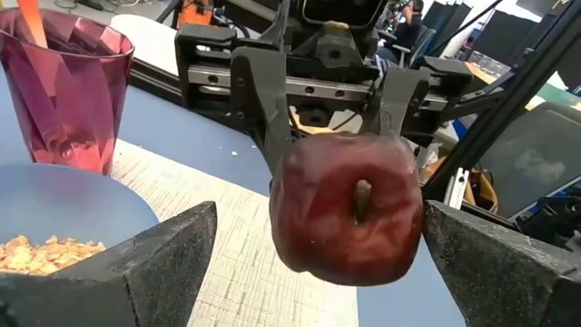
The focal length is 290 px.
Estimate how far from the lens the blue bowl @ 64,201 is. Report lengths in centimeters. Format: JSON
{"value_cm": 24.0}
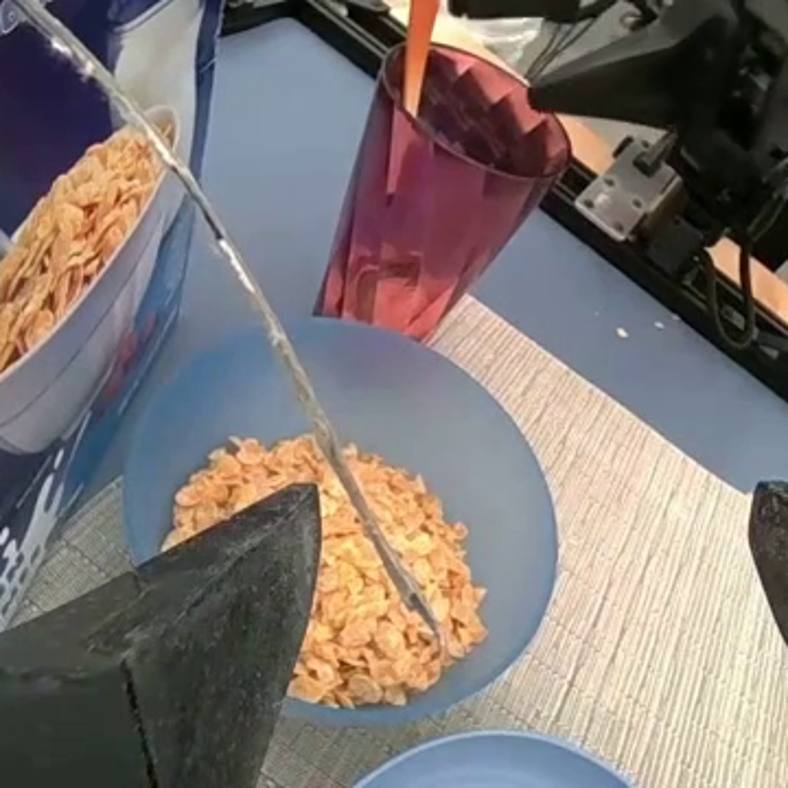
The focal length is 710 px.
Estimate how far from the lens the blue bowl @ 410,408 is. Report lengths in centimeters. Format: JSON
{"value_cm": 34.1}
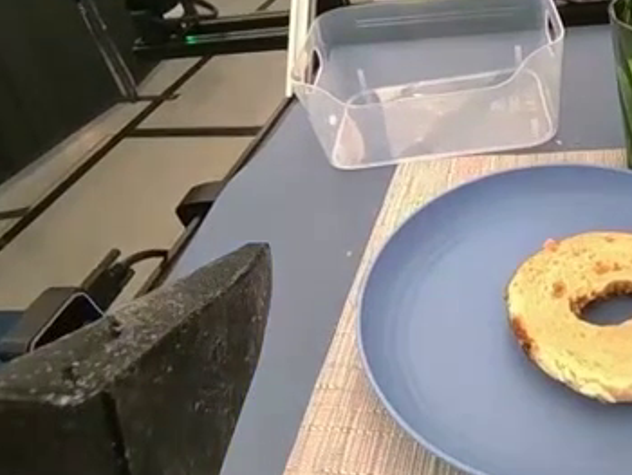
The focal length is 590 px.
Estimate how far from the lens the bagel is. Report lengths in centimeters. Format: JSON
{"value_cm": 24.4}
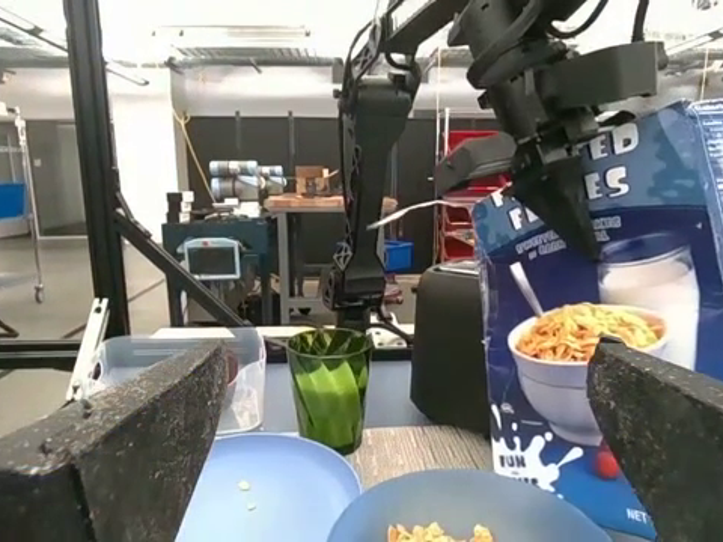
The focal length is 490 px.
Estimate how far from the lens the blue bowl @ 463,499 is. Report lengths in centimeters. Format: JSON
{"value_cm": 35.3}
